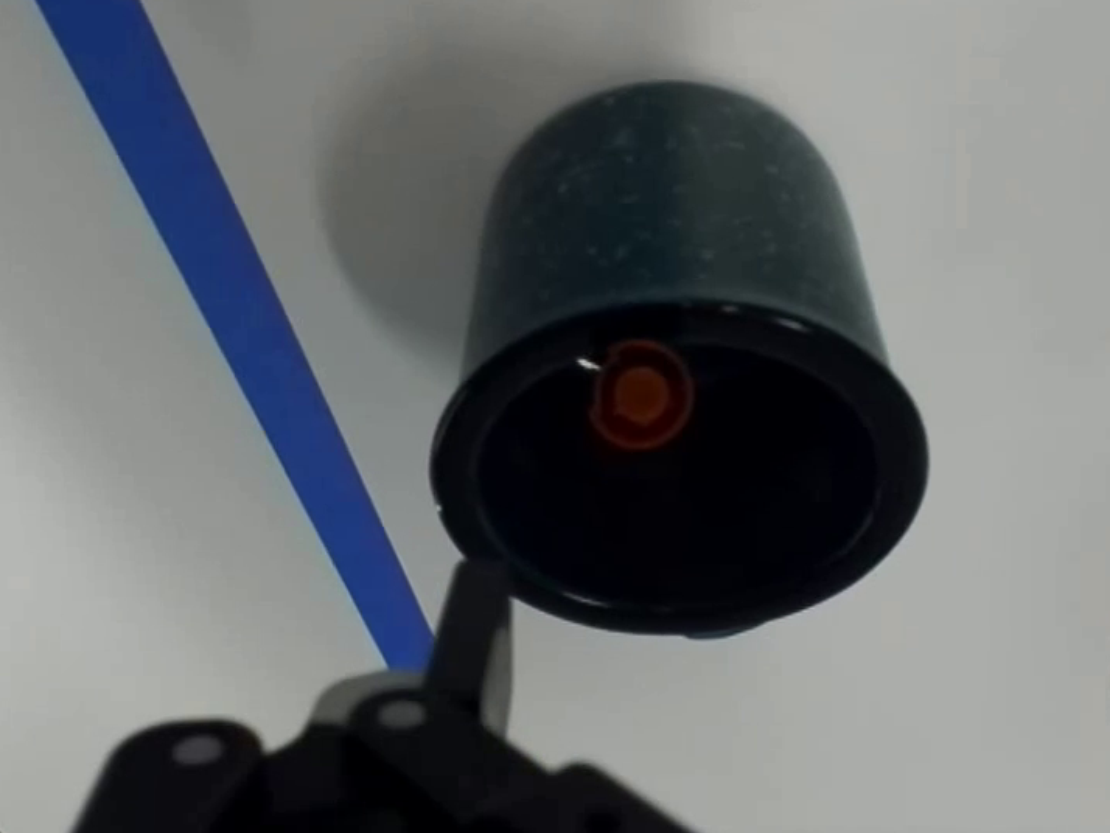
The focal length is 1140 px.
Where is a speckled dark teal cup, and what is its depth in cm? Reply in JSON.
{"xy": [669, 249], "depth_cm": 22.2}
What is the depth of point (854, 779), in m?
0.504
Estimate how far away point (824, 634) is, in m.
0.429
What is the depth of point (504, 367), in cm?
22.1
